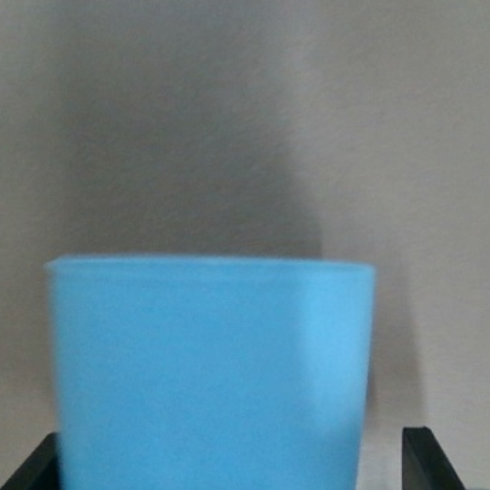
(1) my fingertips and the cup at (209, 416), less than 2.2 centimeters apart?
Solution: Nope
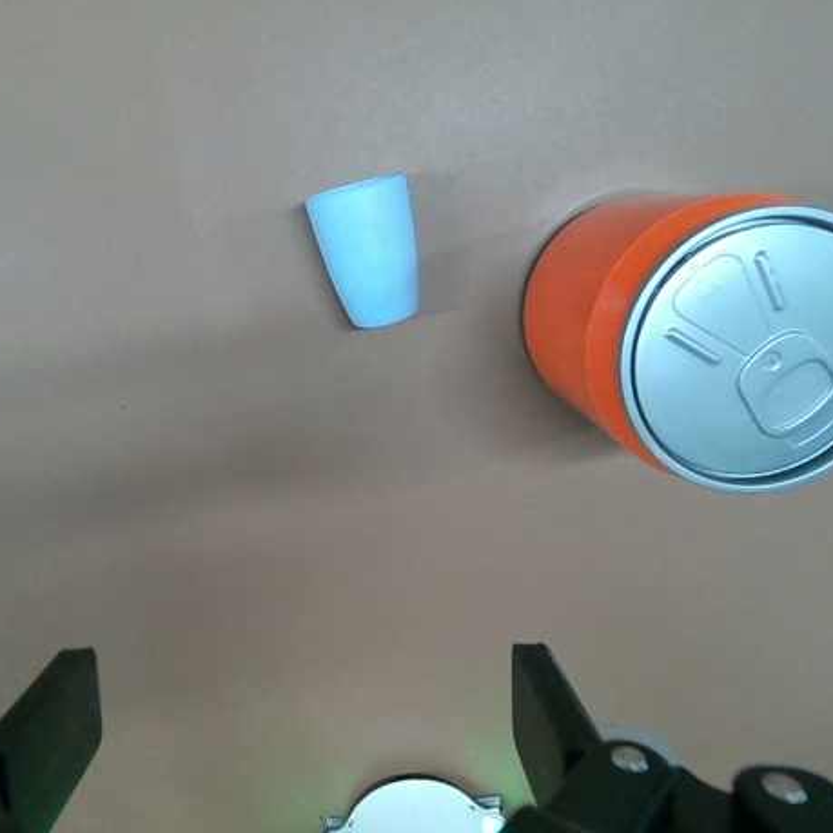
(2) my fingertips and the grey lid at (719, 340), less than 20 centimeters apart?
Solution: Nope
